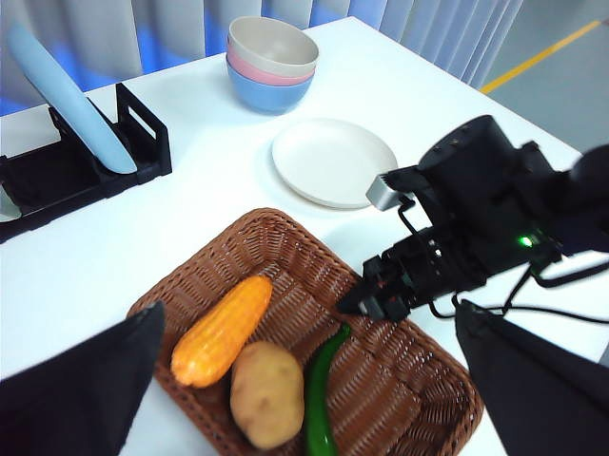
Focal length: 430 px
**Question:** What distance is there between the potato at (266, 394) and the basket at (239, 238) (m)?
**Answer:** 0.171 m

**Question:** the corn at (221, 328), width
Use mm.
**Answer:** 48 mm

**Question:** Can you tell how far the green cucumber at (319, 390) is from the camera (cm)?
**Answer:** 41.4 cm

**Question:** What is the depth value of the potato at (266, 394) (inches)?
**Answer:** 14.7 in

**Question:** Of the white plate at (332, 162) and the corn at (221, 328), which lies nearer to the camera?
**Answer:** The corn

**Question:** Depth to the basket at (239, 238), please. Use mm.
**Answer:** 474 mm

